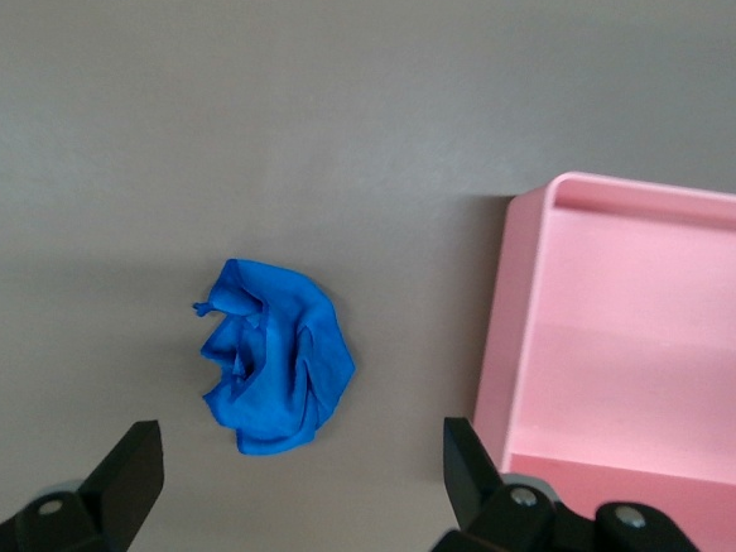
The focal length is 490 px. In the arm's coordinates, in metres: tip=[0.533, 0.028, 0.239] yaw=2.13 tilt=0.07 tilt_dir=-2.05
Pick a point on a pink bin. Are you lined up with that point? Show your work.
Pink bin: at (607, 390)
Spot straight below the gripper: (328, 306)
Offset right in the picture: about 0.237 m
Offset up in the picture: about -0.079 m
Picture right, in the arm's axes = (cos(yaw), sin(yaw)) = (cos(2.13), sin(2.13)) = (-0.531, 0.848)
Picture up, in the arm's axes = (-sin(yaw), cos(yaw)) = (-0.848, -0.531)
Move = offset right * picture right + offset up * picture up = 0.237 * (-0.531, 0.848) + (-0.079) * (-0.848, -0.531) = (-0.059, 0.243) m
Goal = tip + move = (0.533, 0.028) + (-0.059, 0.243) = (0.474, 0.271) m
Distance to move = sqrt((-0.059)^2 + 0.243^2) = 0.250 m
Lined up (within 0.02 m)? 0.250 >= 0.02, so no
